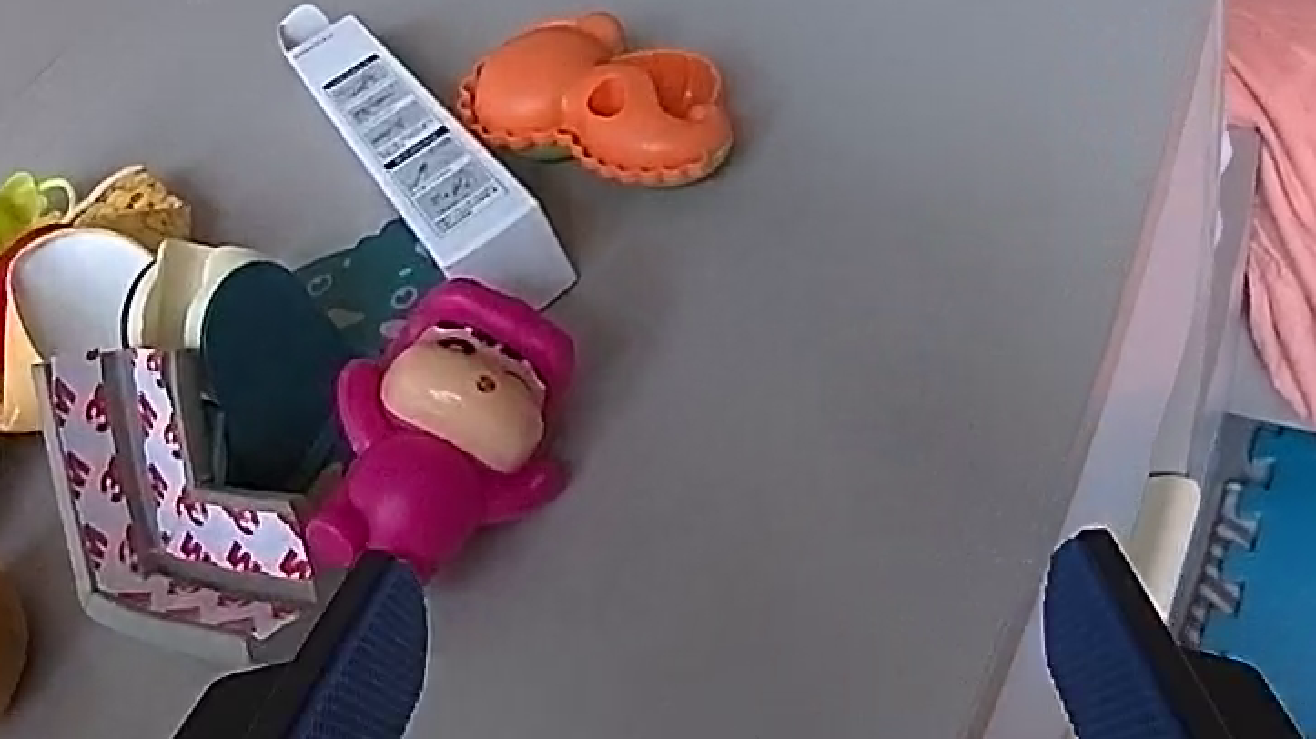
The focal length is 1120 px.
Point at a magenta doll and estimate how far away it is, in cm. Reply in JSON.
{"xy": [445, 421], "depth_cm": 20.1}
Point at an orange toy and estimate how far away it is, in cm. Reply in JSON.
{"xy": [637, 117], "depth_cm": 26.3}
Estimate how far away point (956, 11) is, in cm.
30.1
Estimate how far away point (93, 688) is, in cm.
21.2
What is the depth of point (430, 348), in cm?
20.7
